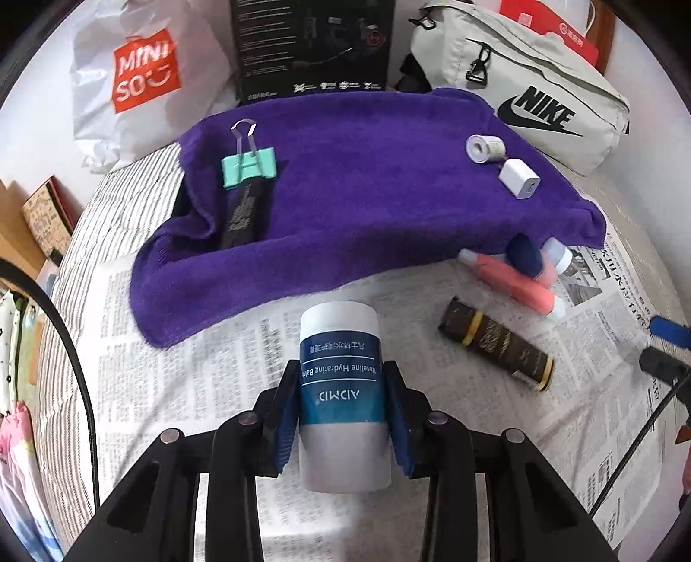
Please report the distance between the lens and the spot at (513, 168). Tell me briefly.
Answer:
Around 17.8 centimetres.
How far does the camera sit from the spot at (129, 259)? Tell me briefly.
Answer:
Close to 15.7 centimetres.
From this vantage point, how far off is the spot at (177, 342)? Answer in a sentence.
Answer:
I'd say 13.0 centimetres.
